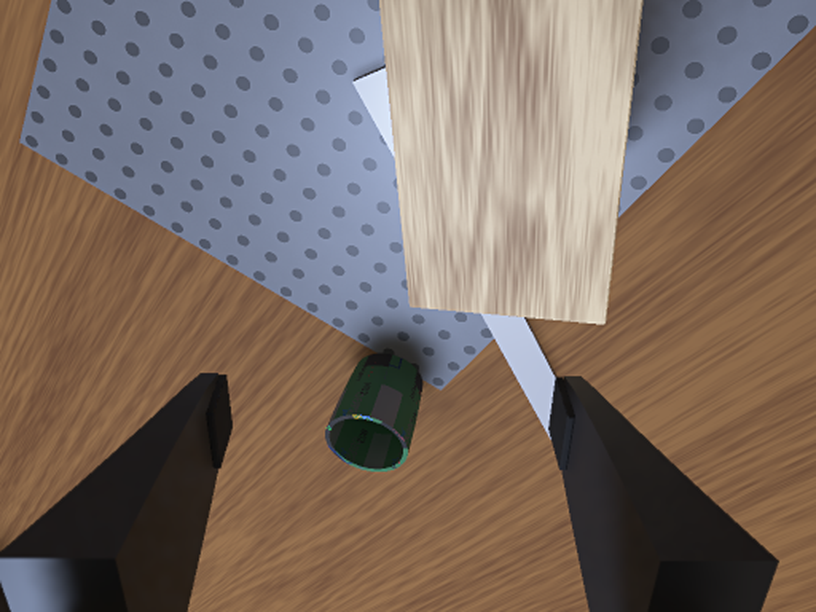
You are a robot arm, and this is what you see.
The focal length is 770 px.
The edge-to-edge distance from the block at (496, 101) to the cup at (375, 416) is 146 millimetres.
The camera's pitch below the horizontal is 47 degrees.
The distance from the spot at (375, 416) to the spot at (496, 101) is 244 millimetres.
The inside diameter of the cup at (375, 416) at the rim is 45 millimetres.
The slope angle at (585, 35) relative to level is 0 degrees.
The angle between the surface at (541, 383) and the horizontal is 0 degrees.
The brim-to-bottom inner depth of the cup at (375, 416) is 52 millimetres.
